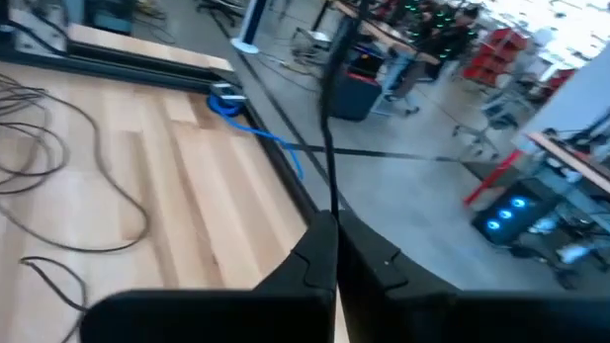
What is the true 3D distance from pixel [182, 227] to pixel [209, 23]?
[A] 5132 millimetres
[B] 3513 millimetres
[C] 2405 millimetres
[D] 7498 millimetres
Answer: B
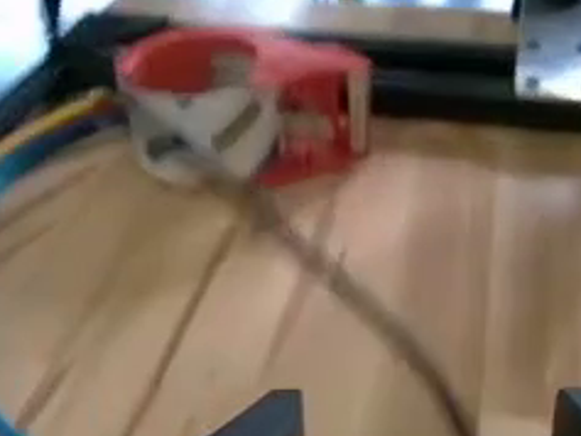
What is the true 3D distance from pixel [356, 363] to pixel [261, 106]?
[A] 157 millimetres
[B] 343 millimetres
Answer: A
